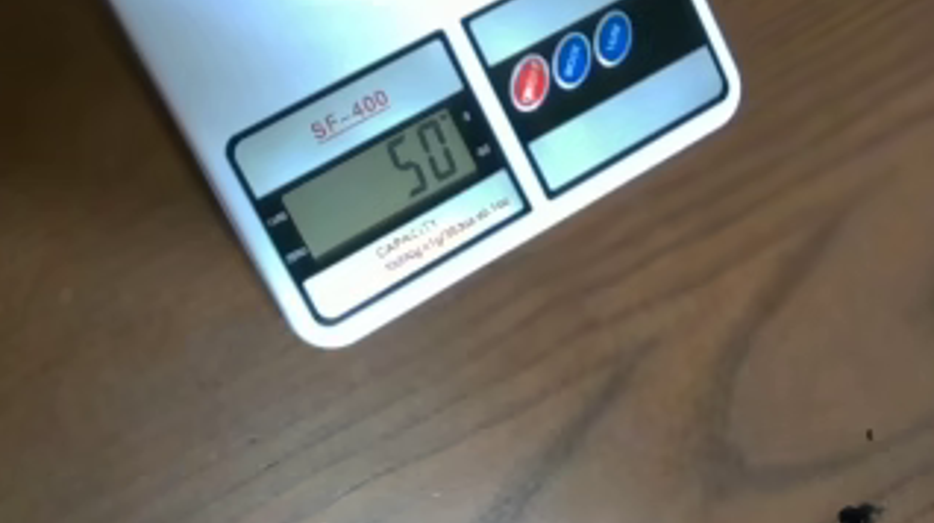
the display end-to-end length:
5.1 cm
width across the display:
1.9 cm
